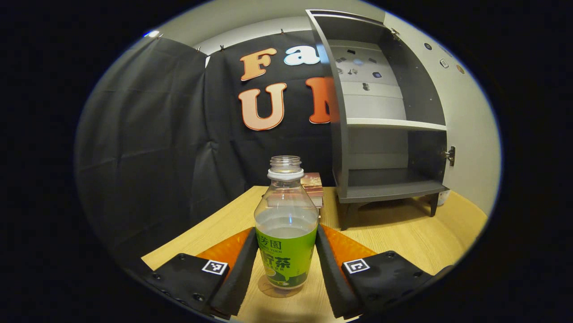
Does the camera see the spot at (x=190, y=199) from a shorter distance than the spot at (x=371, y=147)? (Y/N)
N
Does the camera see the spot at (x=185, y=137) from a shorter distance than the spot at (x=214, y=251)? (Y/N)
N
Does the camera see the spot at (x=351, y=183) from a shorter distance than the spot at (x=248, y=196)? (Y/N)
Y
Need depth of the spot at (x=302, y=234) from the camera.
Approx. 10.3cm
